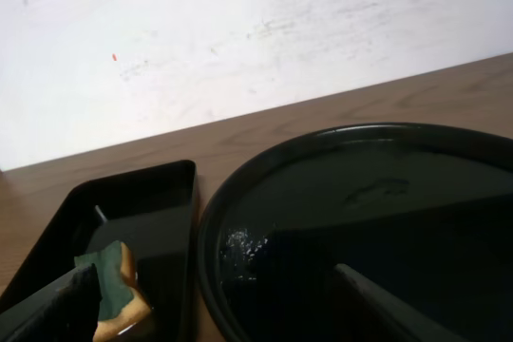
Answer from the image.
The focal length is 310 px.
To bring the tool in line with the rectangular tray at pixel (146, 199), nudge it left.
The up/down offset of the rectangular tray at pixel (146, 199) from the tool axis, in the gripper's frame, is 0.16 meters down.
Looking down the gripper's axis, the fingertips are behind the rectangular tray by 0.31 meters.
